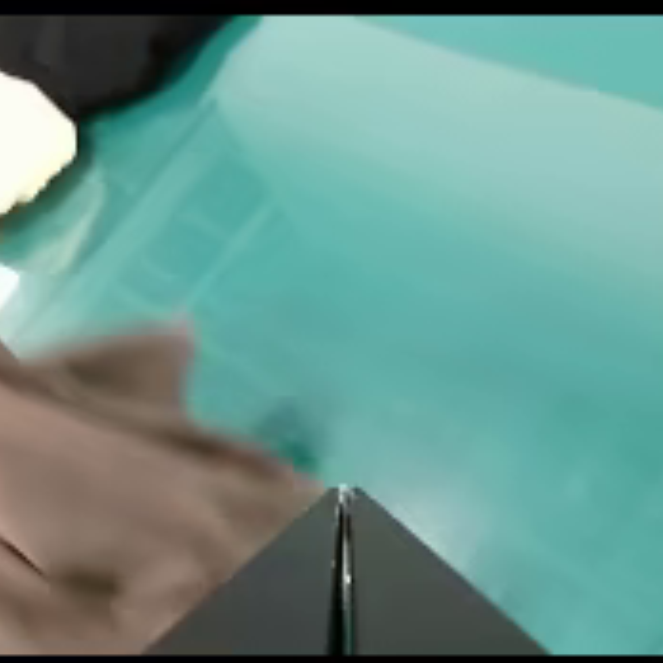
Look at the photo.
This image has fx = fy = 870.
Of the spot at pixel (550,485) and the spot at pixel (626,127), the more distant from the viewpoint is the spot at pixel (626,127).
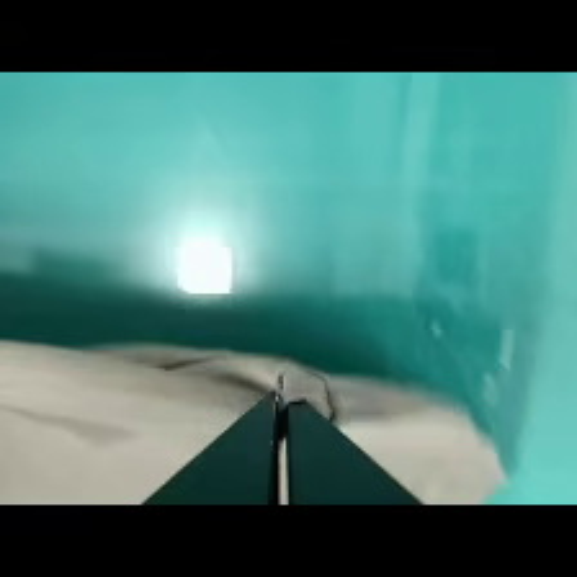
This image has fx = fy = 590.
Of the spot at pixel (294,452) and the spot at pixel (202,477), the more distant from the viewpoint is the spot at pixel (294,452).
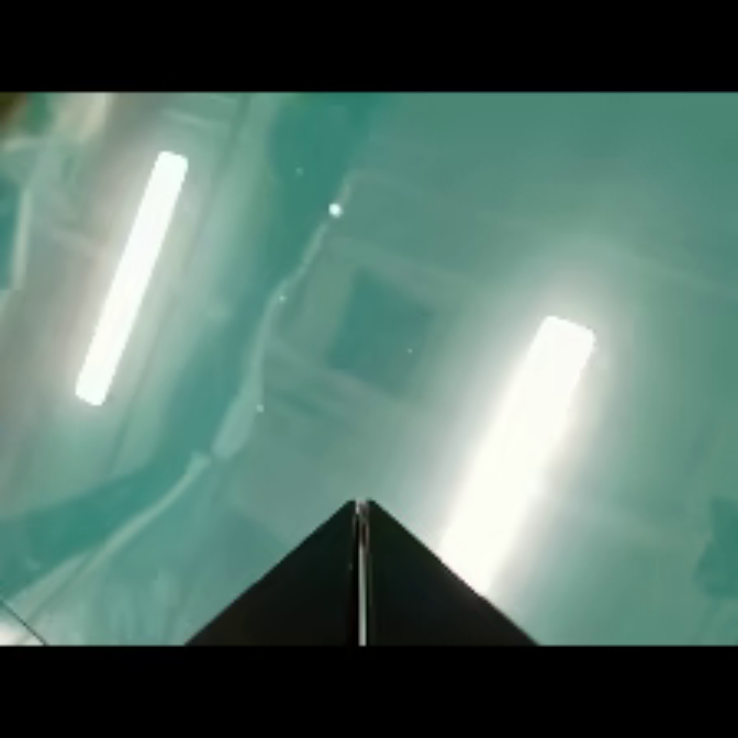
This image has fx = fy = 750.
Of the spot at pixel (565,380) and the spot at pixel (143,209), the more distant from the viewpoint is the spot at pixel (143,209).
